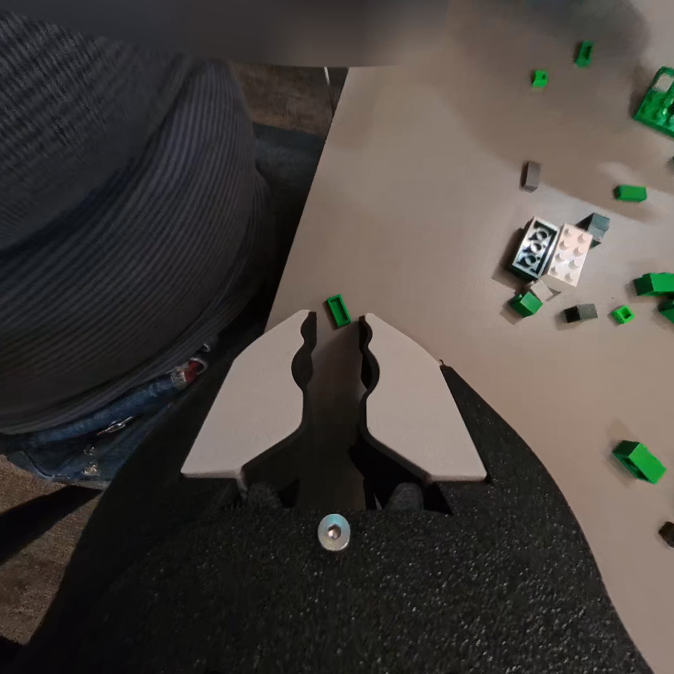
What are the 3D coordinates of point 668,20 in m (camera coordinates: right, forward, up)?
(0.228, 0.194, 0.217)

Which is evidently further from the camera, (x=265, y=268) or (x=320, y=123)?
(x=320, y=123)

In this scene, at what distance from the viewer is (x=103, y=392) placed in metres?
0.196

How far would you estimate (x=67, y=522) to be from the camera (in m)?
0.727

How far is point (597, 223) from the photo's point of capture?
156 mm

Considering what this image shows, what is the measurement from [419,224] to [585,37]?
0.601 ft

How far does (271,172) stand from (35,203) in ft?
0.696

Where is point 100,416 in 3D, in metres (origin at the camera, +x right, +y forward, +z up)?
(-0.176, 0.211, -0.059)

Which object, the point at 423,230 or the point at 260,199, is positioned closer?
the point at 423,230

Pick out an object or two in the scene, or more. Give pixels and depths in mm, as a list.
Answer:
- white brick [567,257]: 147 mm
- small green tile [338,310]: 148 mm

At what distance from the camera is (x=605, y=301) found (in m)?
0.155

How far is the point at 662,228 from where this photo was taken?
0.165m

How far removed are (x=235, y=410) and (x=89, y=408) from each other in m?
0.194

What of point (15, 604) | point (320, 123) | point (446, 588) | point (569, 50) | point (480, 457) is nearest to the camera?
point (446, 588)

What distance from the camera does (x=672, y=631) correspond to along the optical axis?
12.6 centimetres

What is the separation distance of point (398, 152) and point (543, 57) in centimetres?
12.3

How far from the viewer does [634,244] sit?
0.532ft

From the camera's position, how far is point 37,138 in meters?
0.091
